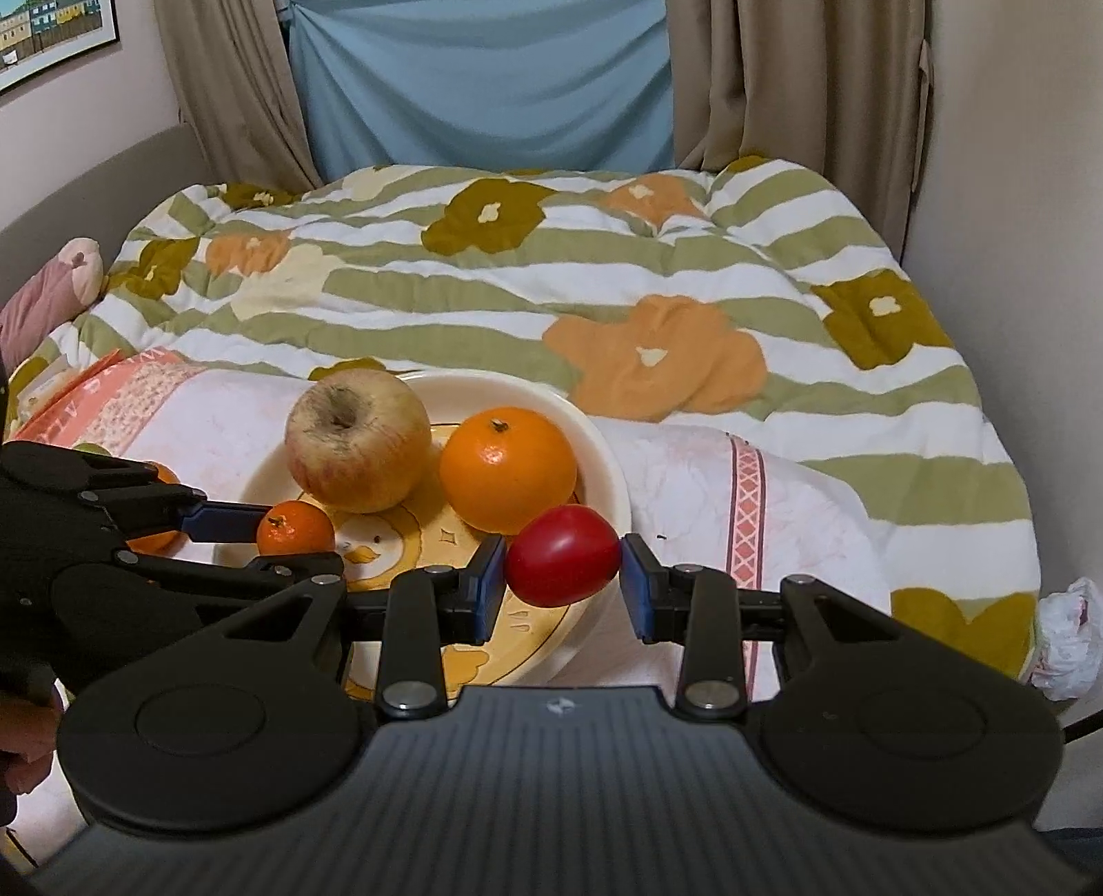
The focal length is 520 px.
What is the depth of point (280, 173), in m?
1.321
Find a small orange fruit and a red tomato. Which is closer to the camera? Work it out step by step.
Small orange fruit: at (507, 462), depth ≈ 21.4 cm
Red tomato: at (564, 555), depth ≈ 13.0 cm
Depths: 13.0 < 21.4
Closer: red tomato
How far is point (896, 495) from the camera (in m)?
0.413
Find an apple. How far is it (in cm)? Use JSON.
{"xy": [358, 437], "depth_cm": 21.5}
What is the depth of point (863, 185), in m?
1.015
